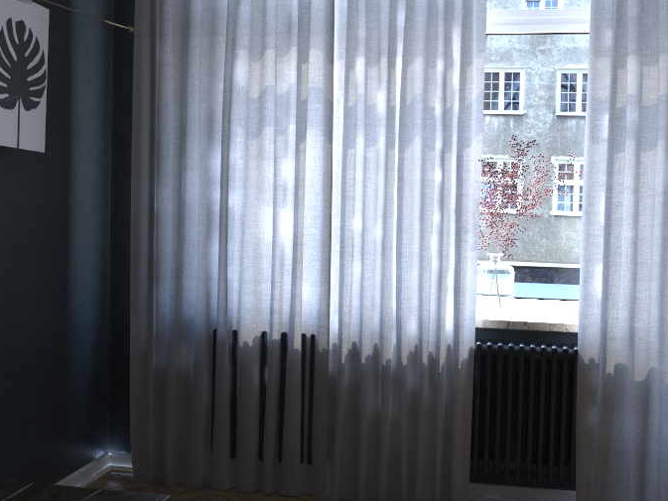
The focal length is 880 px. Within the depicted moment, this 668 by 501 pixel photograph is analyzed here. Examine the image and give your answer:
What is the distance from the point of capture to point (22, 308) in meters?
3.59

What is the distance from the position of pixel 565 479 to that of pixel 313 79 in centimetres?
212

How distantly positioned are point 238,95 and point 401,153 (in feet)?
2.66

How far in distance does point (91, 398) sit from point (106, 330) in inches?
13.2

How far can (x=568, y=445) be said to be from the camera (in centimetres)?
394

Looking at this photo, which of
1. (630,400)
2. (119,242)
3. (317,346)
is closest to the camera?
(630,400)

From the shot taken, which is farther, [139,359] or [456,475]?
[139,359]

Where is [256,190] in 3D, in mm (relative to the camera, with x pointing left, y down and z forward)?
(350, -270, 3984)

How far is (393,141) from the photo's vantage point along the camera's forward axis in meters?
3.81

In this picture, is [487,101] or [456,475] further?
[487,101]

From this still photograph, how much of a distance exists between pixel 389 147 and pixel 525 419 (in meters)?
1.37

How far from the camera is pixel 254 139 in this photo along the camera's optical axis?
3.96 meters

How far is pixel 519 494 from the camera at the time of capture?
13.0 feet

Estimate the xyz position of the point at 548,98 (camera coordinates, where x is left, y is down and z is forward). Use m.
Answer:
(-1.00, -0.71, 4.08)

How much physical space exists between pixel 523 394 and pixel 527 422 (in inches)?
6.9

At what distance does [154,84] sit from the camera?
405cm

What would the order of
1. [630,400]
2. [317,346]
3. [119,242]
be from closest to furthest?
[630,400]
[317,346]
[119,242]

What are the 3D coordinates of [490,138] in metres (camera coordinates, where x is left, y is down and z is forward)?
(-0.74, -0.53, 4.14)

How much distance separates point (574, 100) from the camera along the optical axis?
406cm

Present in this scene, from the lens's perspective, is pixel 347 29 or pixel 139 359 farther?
pixel 139 359

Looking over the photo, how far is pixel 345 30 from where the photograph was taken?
12.7 ft

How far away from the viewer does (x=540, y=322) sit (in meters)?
3.88

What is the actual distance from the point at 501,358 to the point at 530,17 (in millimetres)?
1580
